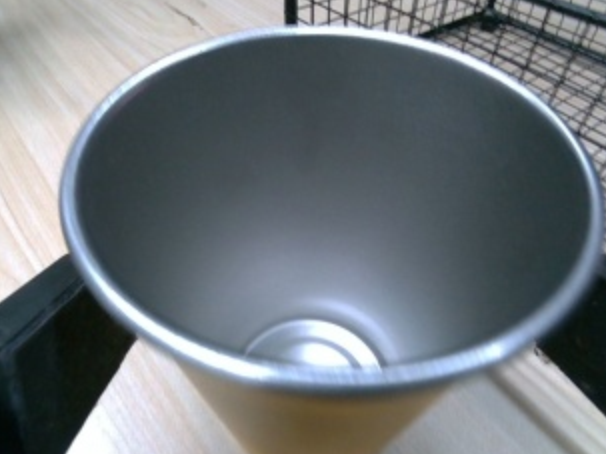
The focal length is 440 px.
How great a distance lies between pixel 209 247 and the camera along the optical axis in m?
0.094

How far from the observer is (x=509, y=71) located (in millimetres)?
304

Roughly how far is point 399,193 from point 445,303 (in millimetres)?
25

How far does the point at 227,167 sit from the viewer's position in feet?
0.290

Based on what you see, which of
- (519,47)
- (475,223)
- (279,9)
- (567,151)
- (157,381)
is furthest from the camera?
(279,9)

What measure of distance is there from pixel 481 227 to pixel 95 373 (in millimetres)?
72

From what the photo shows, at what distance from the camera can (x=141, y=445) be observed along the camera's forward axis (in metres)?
0.143

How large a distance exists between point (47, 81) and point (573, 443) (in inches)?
13.63

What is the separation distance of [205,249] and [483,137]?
0.059m

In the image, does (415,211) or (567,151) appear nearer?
(567,151)

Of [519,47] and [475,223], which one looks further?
[519,47]

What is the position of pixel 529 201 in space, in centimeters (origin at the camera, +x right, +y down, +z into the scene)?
(3.6, -0.4, 6.9)

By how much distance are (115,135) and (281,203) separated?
0.143 feet

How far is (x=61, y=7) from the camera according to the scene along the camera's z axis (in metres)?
0.366

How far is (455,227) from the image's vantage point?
3.43 inches

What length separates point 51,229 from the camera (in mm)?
203

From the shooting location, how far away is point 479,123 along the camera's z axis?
3.01 inches

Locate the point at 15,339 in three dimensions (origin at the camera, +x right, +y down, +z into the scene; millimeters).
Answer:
(-37, 14, 54)

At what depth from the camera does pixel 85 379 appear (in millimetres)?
68

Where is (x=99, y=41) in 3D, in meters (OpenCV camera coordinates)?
(-0.157, -0.143, 0.327)

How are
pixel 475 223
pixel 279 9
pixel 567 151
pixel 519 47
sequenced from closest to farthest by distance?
pixel 567 151 → pixel 475 223 → pixel 519 47 → pixel 279 9

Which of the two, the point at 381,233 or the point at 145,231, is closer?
the point at 145,231

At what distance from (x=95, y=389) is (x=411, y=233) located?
0.069 meters
